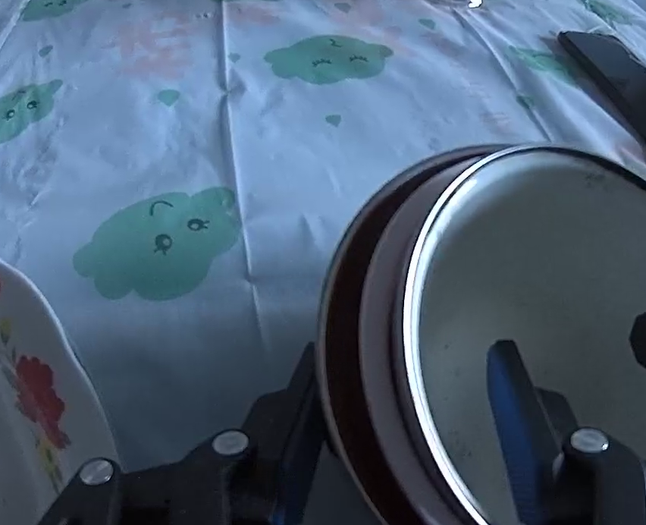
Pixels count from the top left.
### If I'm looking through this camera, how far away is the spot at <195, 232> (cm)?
Around 17.6 cm.

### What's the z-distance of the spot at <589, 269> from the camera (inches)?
Roughly 4.8 in.

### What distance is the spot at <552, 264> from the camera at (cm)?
Close to 12.3 cm.

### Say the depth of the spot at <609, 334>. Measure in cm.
I'd estimate 12.3 cm.

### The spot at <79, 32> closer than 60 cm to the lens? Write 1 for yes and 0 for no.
1

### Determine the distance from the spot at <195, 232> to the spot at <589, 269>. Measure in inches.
I get 5.5 in.

